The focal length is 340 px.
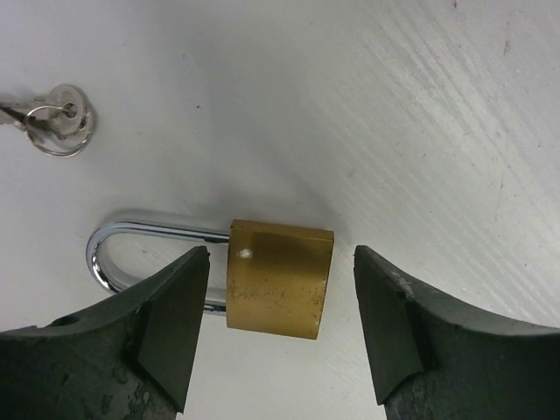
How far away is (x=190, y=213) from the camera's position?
0.157 m

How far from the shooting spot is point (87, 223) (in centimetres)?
16.2

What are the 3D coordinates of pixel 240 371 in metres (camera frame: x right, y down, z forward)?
(-0.026, 0.093, 0.195)

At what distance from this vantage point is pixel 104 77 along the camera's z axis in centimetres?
13.5

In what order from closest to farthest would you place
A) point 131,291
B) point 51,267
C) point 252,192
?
point 131,291 → point 252,192 → point 51,267

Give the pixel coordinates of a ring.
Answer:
[58, 129]

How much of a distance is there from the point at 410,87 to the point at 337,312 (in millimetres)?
111

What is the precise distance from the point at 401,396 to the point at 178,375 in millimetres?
67

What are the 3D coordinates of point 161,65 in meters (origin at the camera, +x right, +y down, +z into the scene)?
(-0.048, -0.056, 0.132)

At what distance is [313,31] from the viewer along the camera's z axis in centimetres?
12.4

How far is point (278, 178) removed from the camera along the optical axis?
0.484ft

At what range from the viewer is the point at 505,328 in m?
0.063

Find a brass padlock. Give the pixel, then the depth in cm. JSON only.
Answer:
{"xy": [280, 282], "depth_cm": 14.8}

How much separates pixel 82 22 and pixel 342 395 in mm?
222

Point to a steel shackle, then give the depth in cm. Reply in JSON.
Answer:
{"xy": [109, 249], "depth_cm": 16.7}

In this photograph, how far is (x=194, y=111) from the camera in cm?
13.8

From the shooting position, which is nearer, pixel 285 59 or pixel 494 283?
pixel 285 59

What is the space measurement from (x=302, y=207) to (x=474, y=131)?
0.076 meters

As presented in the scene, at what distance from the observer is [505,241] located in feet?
0.501
